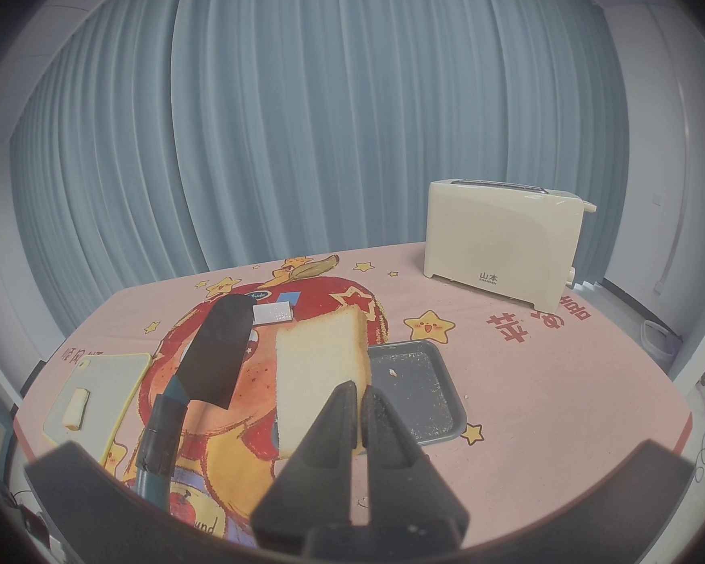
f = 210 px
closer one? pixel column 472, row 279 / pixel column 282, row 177 Pixel column 472, row 279.
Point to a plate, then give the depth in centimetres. column 413, row 391, 17.3 cm
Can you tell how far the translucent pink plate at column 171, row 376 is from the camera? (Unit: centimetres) I can't tell, because I don't see any translucent pink plate.
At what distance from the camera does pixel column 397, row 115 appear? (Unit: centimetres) 72.9 cm.
